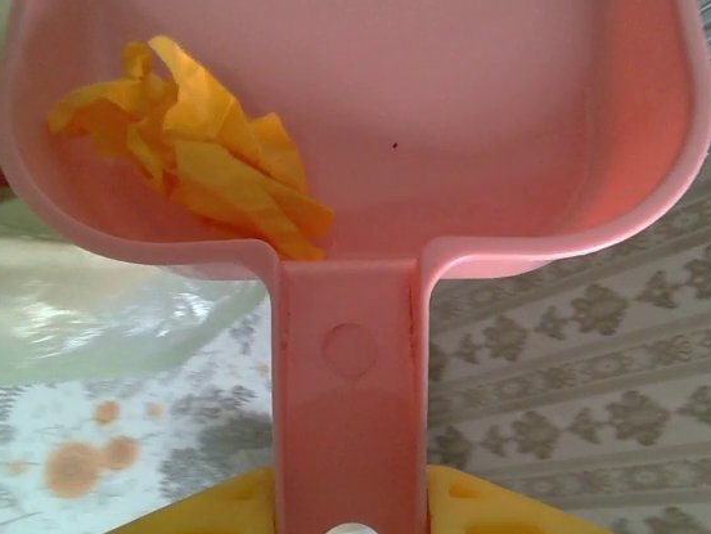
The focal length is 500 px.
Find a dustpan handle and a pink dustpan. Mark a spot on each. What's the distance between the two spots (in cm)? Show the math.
Dustpan handle: at (350, 321), depth ≈ 8.2 cm
Pink dustpan: at (481, 137), depth ≈ 11.9 cm
Gap across the image ≈ 5.4 cm
Depth gap = 11.9 − 8.2 = 3.7 cm
Straight-line distance = √(gap across the image² + depth gap²) = √(5.4² + 3.7²) = 6.5 cm
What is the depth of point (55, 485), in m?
0.413
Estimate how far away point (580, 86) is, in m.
0.118
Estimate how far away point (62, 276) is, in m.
0.174
